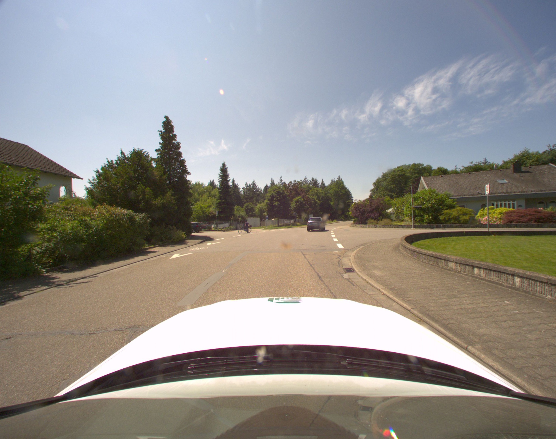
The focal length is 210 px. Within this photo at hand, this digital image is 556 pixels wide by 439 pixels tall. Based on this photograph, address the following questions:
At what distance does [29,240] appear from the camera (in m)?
6.29

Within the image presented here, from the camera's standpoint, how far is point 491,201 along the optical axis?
24532 millimetres

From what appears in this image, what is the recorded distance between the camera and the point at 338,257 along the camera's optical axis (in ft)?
26.9

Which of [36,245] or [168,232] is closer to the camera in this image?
[36,245]

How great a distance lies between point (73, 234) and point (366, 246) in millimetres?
12179

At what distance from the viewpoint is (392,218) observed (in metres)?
34.9

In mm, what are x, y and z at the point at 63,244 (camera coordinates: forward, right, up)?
(7446, -7829, -920)

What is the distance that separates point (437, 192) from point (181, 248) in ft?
93.9

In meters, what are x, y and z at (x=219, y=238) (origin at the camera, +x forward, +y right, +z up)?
(18.14, -5.39, -1.78)

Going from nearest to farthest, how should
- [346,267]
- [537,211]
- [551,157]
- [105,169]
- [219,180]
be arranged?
[346,267] < [105,169] < [537,211] < [219,180] < [551,157]

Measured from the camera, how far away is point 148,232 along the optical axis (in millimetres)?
11935

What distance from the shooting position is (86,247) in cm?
813

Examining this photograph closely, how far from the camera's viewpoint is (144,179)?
635 inches

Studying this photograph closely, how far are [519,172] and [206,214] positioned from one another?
4756 cm

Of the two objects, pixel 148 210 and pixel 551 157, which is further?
pixel 551 157

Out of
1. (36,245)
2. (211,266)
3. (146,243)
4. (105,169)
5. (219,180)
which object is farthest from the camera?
(219,180)

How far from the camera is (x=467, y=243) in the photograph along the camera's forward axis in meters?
10.1

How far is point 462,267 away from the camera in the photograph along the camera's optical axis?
16.3 ft

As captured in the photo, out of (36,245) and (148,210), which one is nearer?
(36,245)

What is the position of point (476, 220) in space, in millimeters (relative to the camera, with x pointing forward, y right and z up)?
(22904, 21383, -275)

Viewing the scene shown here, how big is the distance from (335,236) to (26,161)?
23.9m

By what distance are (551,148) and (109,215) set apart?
12264 cm

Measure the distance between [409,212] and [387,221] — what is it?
2.80 m
